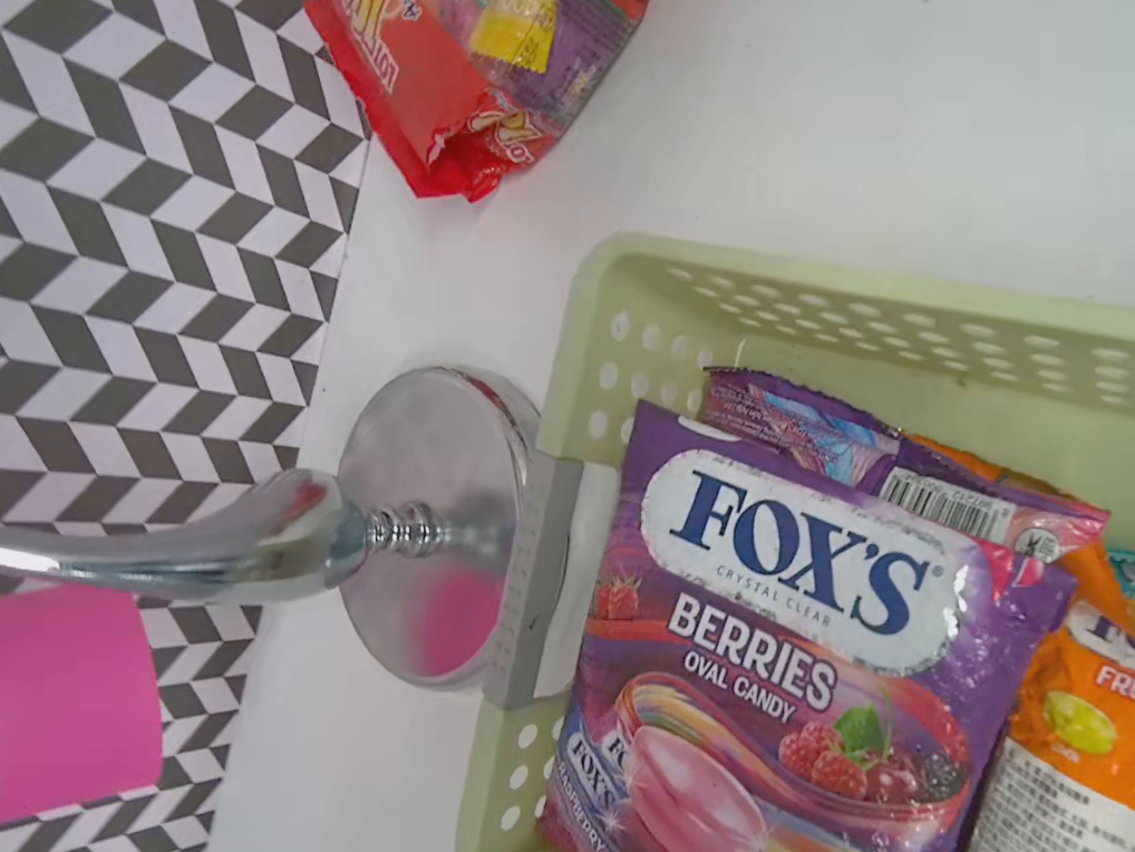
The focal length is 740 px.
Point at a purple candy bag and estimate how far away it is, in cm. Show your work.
Pixel: (809, 639)
Edges: (576, 680), (963, 828)
Apparent size = √((963 - 576)² + (828 - 680)²) = 414 px
Physical size ≈ 11.5 cm
Depth = focal length × physical size / apparent size = 740 × 11.5 / 414 = 20.6 cm
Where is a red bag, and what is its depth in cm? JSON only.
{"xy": [475, 12], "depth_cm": 27.8}
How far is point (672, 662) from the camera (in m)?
0.215
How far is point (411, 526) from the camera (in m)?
0.333
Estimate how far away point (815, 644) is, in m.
0.194
